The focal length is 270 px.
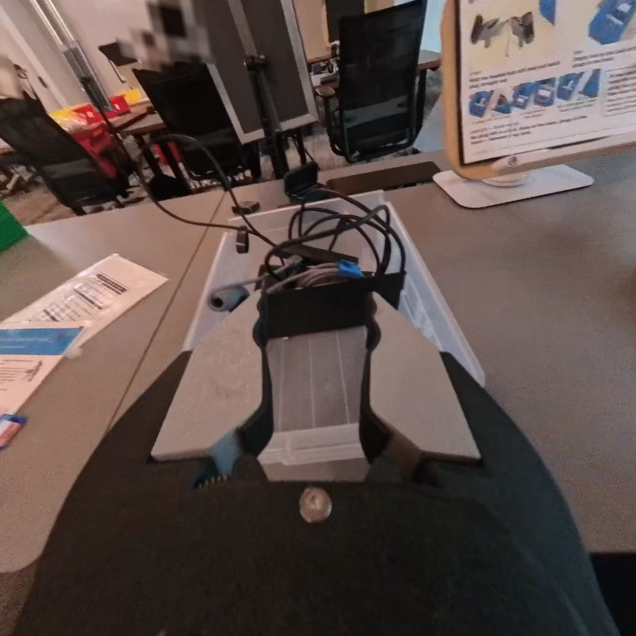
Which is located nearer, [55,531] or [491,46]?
[55,531]

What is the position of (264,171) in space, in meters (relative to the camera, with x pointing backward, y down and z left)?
(-2.961, -1.617, 0.591)

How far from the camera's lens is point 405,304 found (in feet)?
0.942

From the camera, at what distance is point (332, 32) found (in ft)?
6.825

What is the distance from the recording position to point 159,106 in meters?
1.698

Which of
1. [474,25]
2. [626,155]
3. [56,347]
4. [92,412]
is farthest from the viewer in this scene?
[626,155]

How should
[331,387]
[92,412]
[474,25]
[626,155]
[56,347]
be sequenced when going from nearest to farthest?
1. [331,387]
2. [92,412]
3. [474,25]
4. [56,347]
5. [626,155]

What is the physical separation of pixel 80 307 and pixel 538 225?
0.766 meters

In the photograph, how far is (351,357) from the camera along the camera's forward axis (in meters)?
0.305

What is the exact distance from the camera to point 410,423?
0.225 feet

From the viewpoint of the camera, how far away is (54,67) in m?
4.920

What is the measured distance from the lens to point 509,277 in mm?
350

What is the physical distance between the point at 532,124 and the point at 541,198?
140 mm

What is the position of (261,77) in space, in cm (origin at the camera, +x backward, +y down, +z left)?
(-65.3, -58.5, 13.7)

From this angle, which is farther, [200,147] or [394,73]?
[200,147]

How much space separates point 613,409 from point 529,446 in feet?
0.877

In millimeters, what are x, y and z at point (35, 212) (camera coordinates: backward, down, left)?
(-3429, -1339, 3614)

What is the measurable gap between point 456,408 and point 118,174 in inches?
107.24

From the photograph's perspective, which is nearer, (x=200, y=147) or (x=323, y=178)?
(x=323, y=178)

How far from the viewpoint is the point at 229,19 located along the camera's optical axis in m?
0.597

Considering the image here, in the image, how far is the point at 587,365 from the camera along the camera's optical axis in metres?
0.257

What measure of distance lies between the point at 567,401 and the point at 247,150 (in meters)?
2.321

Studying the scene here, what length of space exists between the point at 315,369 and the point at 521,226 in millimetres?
394
